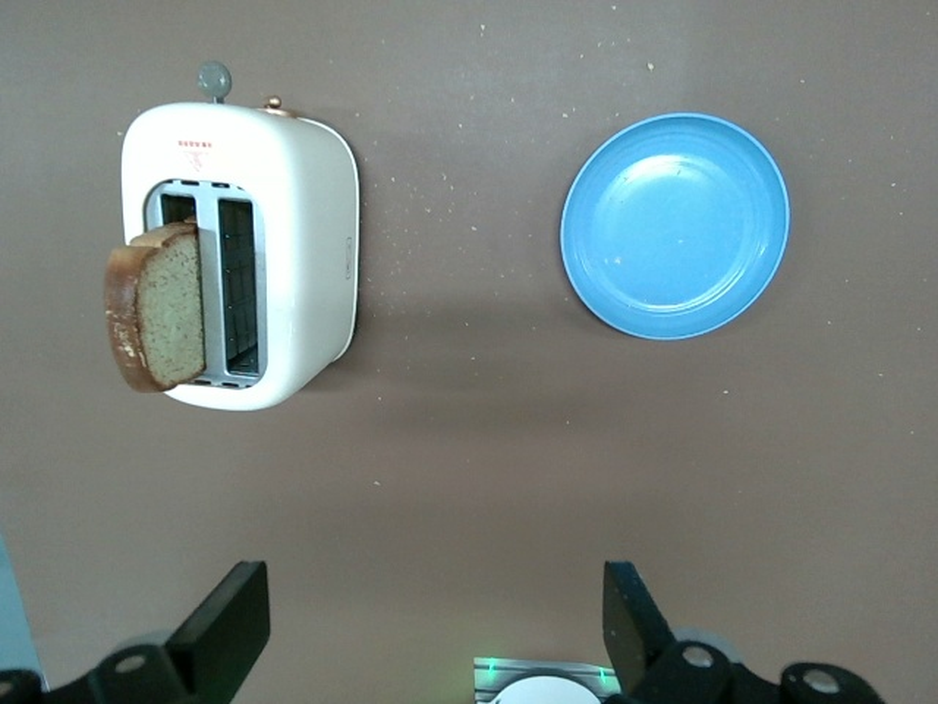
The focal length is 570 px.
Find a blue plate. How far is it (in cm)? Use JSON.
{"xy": [676, 213], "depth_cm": 51.4}
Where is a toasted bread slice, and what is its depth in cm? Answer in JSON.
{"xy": [154, 275], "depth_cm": 35.5}
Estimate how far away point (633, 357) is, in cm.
56.4
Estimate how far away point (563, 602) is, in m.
0.657
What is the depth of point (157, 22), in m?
0.504
